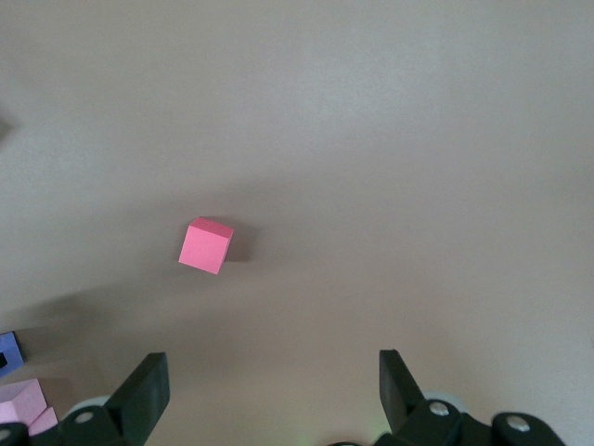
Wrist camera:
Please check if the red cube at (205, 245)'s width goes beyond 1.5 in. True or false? True
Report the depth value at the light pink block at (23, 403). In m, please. Approx. 0.596 m
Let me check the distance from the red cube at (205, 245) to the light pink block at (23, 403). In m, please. Approx. 0.431 m
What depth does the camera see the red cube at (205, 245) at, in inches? Approx. 20.2 in
